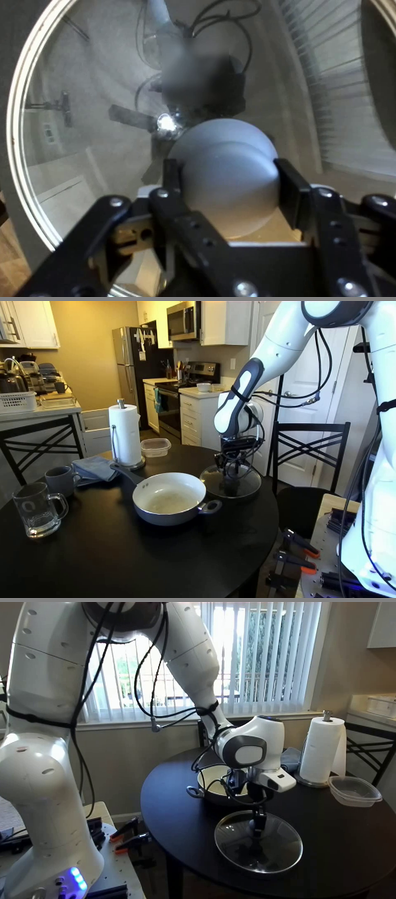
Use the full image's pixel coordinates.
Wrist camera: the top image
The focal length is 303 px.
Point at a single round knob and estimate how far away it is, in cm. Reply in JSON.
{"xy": [230, 188], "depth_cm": 14.2}
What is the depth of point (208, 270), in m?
0.075
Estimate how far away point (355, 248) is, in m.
0.086
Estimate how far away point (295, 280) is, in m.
0.082
